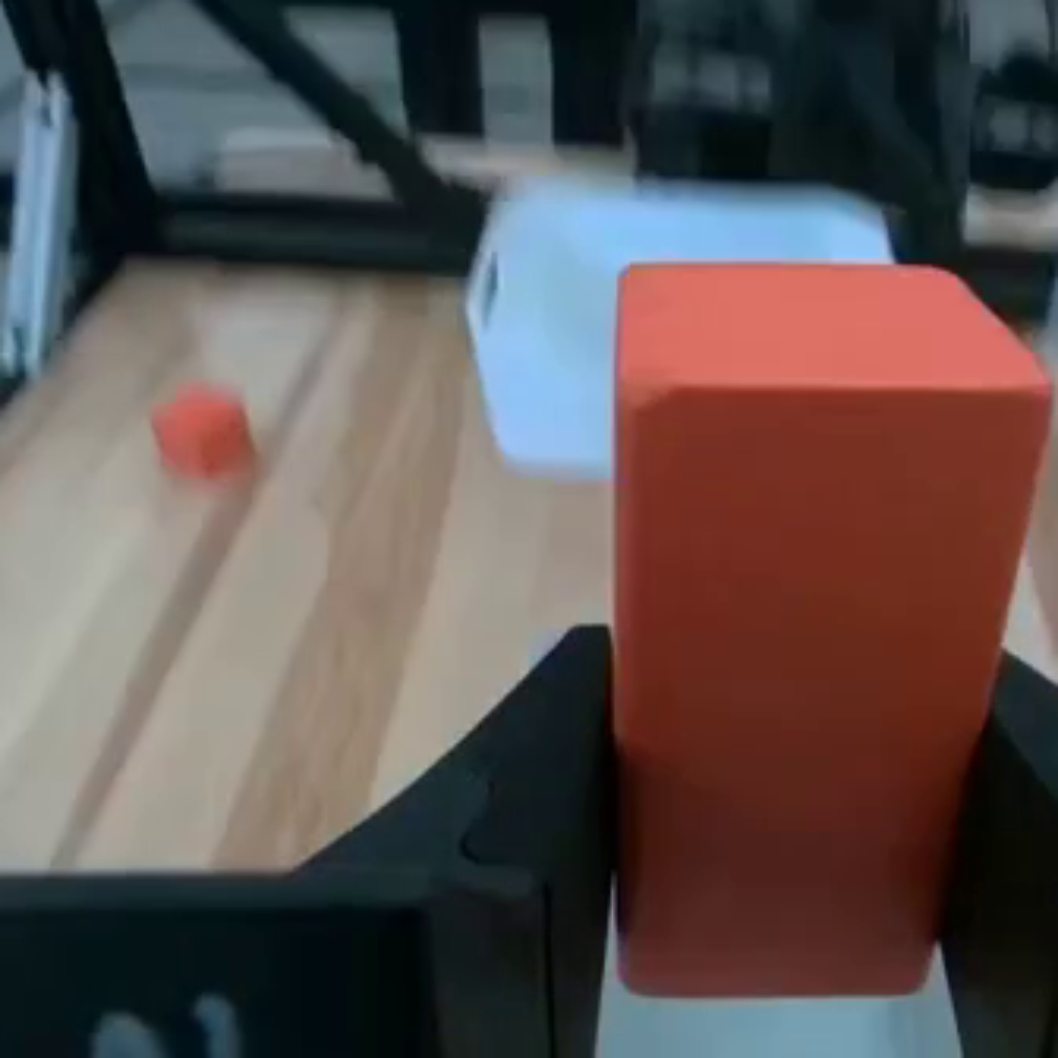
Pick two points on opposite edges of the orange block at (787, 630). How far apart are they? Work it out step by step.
Real size ≈ 2.9 cm
Edges: (618, 628), (999, 633)
Size in the image = √((999 − 618)² + (633 − 628)²) = 381 px
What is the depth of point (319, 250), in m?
0.597
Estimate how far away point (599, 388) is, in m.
0.440
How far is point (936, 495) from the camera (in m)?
0.072
